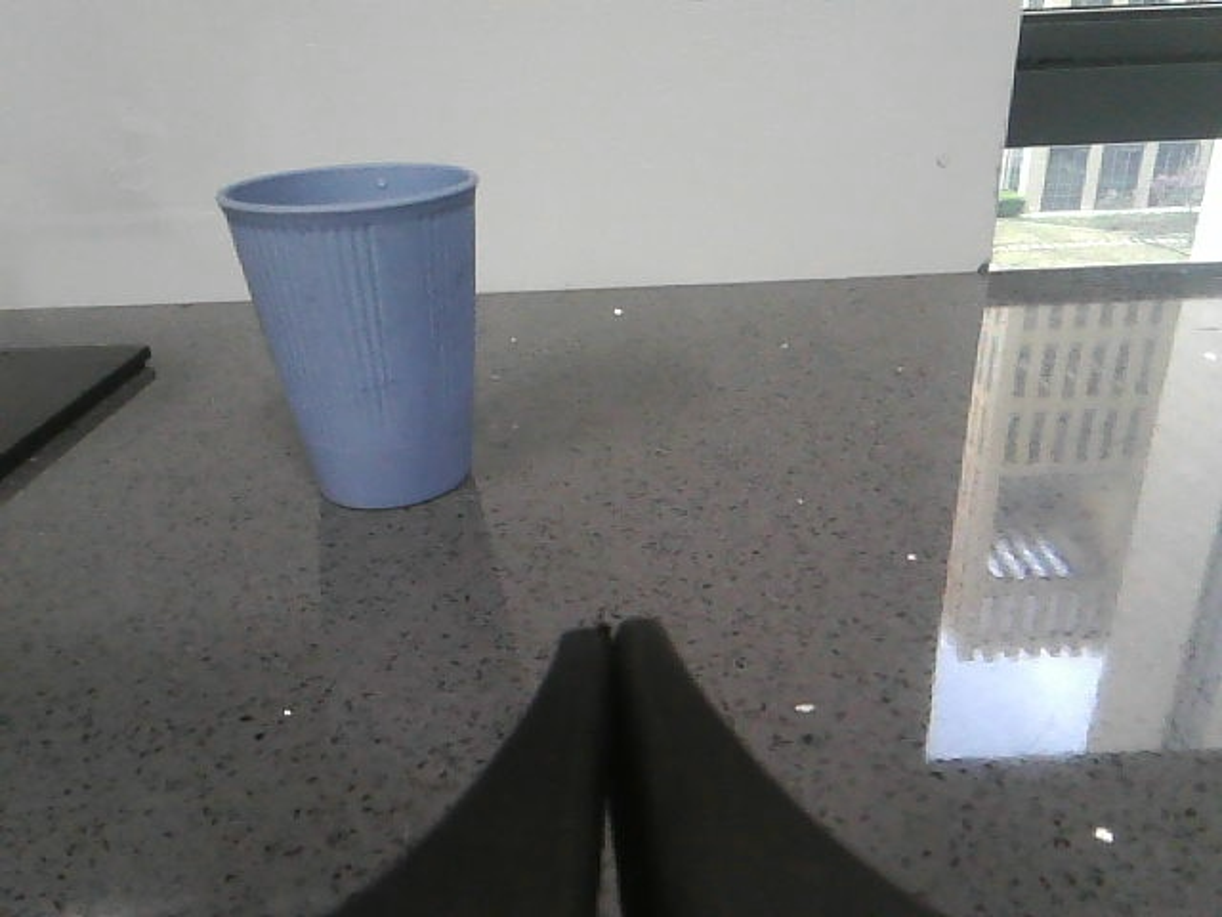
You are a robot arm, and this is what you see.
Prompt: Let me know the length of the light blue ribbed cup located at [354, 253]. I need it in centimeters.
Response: 12.2 centimeters.

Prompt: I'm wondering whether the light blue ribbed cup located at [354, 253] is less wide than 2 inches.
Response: No.

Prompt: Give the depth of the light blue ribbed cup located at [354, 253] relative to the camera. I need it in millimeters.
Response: 276 millimeters.

